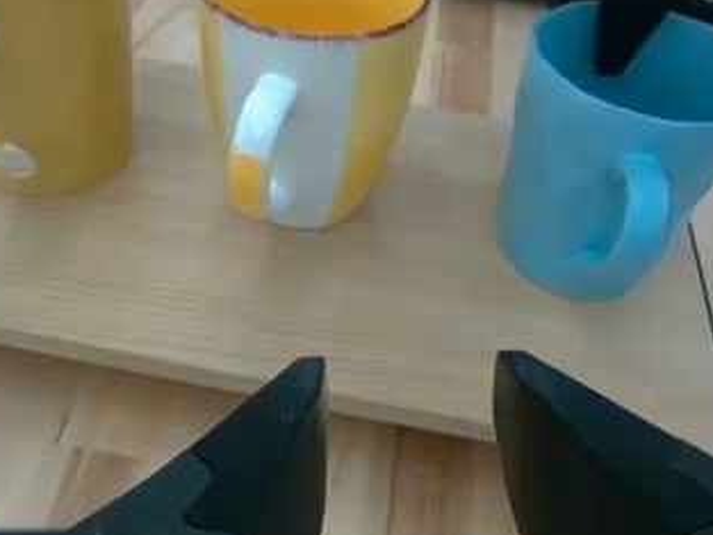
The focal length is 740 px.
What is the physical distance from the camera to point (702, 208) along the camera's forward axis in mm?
454

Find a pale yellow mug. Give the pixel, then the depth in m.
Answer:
(14,23), 0.258 m

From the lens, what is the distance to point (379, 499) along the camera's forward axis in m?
0.298

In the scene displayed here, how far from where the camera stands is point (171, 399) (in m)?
0.317

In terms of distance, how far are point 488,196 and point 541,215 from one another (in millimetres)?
63

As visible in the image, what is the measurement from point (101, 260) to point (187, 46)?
26.2cm

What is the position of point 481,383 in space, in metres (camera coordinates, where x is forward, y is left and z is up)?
(0.290, -0.049, -0.045)

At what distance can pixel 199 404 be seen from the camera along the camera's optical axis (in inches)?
12.49

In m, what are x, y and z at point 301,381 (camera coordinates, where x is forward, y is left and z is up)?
(0.095, 0.007, -0.015)

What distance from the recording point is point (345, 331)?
0.300m

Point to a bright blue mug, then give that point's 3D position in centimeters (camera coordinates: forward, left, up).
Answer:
(618, 149), at (26.5, -9.3, 4.2)

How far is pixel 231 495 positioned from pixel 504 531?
25.6cm

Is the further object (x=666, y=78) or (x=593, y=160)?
(x=666, y=78)

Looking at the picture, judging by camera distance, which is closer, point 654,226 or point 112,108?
point 654,226

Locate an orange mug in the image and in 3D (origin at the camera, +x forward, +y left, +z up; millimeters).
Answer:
(310, 69), at (251, 16, 68)

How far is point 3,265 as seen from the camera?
30.2 cm

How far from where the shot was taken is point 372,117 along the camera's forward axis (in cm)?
27.7

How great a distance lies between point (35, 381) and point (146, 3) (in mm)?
350

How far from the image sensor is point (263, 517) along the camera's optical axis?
0.207 ft

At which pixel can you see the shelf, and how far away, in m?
[174,297], 0.302 m
